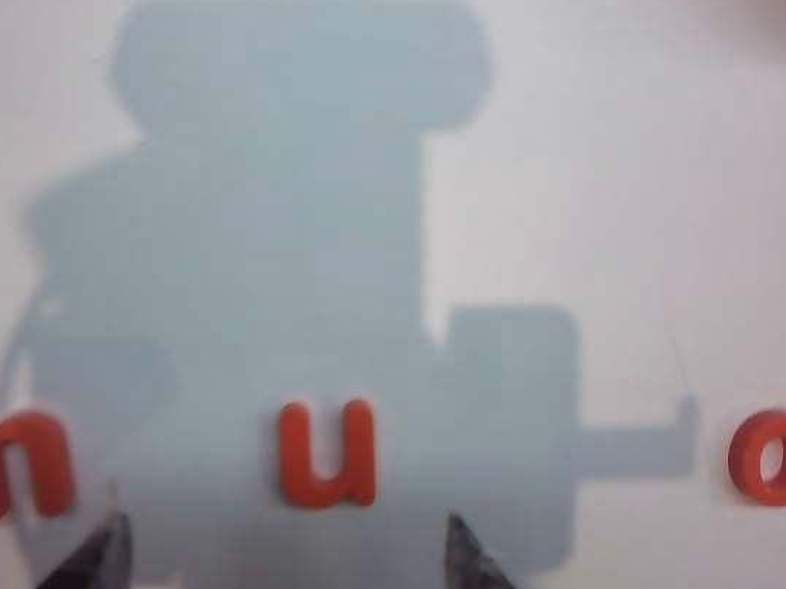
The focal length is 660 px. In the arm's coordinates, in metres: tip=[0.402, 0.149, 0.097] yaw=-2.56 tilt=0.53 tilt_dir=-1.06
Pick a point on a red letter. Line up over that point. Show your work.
Red letter: at (356, 483)
Spot straight below the gripper: (300, 425)
Offset right in the picture ≈ 0.014 m
Offset up in the picture ≈ -0.014 m
Picture right, in the arm's axes = (cos(yaw), sin(yaw)) = (cos(-2.56), sin(-2.56)) = (-0.836, -0.549)
Picture up, in the arm's axes = (-sin(yaw), cos(yaw)) = (0.549, -0.836)
Move = offset right × picture right + offset up × picture up = 0.014 × (-0.836, -0.549) + (-0.014) × (0.549, -0.836) = (-0.019, 0.004) m
Target = tip + move = (0.402, 0.149) + (-0.019, 0.004) = (0.383, 0.153) m
Length of the move = √((-0.019)² + 0.004²) = 0.019 m
Lined up before moving (within 0.02 m)? 0.019 < 0.02, so yes
